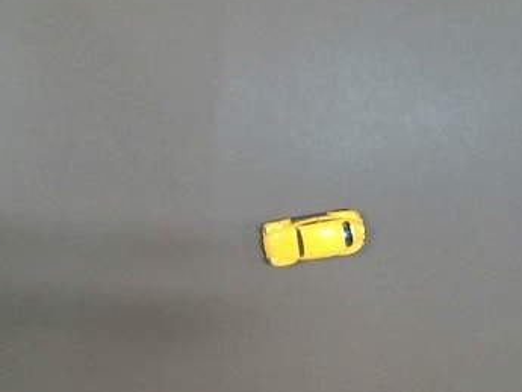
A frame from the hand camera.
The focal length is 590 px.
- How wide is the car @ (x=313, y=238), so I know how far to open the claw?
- 4.3 centimetres.
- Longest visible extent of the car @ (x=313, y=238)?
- 10.8 centimetres.
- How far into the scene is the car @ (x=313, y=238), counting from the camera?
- 59.8 centimetres.
